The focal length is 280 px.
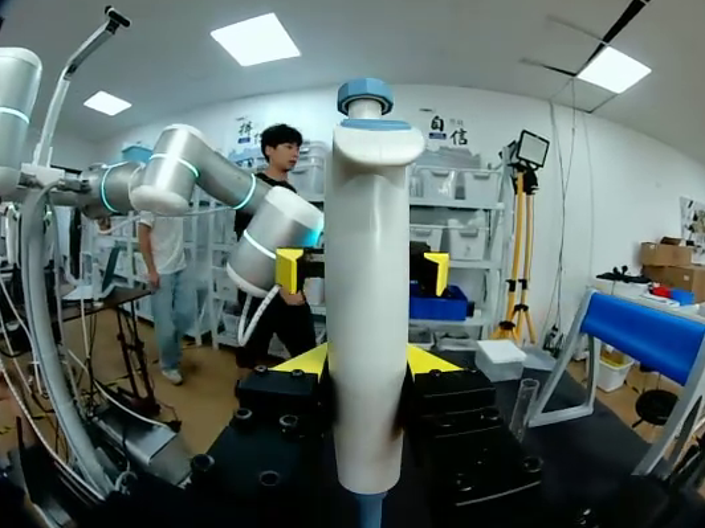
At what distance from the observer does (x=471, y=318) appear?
188.5cm

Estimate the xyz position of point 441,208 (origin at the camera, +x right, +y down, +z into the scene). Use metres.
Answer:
(0.727, -0.450, 2.165)

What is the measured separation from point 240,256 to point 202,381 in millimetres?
1840

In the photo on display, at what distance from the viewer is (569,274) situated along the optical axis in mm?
2149

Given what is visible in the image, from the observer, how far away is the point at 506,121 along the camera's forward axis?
2136 millimetres

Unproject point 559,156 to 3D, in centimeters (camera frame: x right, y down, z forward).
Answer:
(205.5, -103.8, 206.1)

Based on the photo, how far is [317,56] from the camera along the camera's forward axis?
191.8 cm

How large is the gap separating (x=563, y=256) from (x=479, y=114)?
5.295ft

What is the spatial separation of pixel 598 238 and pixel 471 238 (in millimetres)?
1762

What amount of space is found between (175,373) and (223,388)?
376 millimetres

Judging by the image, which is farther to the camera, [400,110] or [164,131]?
[400,110]

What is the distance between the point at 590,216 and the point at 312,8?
310.8 cm

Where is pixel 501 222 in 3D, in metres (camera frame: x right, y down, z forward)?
(1.177, -0.313, 1.972)

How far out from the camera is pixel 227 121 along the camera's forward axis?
2662 mm

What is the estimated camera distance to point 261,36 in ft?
5.046

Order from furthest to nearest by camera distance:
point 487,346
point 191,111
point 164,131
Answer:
point 191,111, point 487,346, point 164,131

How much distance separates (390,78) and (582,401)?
277.8cm

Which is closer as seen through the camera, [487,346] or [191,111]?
[487,346]

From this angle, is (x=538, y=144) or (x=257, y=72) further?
(x=257, y=72)

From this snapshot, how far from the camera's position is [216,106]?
8.797 ft

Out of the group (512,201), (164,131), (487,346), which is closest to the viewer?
(164,131)

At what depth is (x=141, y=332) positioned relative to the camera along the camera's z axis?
2269 mm

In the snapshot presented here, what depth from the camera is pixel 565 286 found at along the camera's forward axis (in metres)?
2.165
